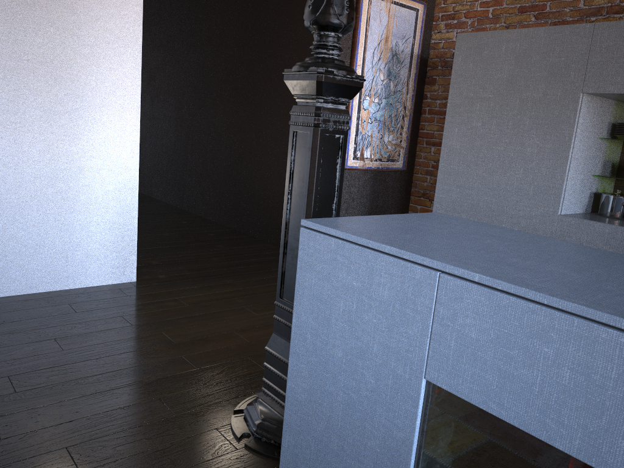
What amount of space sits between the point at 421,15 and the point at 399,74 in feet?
1.77

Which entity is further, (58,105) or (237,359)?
(58,105)

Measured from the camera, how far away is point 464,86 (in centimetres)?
373

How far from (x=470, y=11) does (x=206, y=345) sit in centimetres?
351

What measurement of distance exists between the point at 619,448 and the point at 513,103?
2941mm

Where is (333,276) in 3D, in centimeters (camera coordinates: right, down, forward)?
(6, 10, 142)

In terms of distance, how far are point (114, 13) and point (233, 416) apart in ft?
7.78

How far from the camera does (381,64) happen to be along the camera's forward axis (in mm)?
4402

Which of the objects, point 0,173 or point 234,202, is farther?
point 234,202

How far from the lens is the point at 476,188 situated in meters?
3.71

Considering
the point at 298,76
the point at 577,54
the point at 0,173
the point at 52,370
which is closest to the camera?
the point at 298,76

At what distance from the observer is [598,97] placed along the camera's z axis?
3261mm

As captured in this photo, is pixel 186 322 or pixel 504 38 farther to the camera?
pixel 504 38

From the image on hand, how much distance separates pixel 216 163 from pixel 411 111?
2091mm

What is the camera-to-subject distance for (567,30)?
3173mm

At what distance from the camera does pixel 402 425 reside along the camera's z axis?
1264 millimetres

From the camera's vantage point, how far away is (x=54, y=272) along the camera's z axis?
10.4 feet

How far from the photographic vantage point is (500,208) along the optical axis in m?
3.58

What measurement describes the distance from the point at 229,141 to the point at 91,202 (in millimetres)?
2336

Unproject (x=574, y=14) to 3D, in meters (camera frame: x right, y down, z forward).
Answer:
(1.86, -1.57, 3.81)

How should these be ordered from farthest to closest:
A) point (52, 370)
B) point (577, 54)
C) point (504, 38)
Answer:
point (504, 38)
point (577, 54)
point (52, 370)

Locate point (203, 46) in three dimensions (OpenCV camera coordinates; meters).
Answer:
(-1.14, -2.00, 5.67)

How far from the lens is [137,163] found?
3352mm
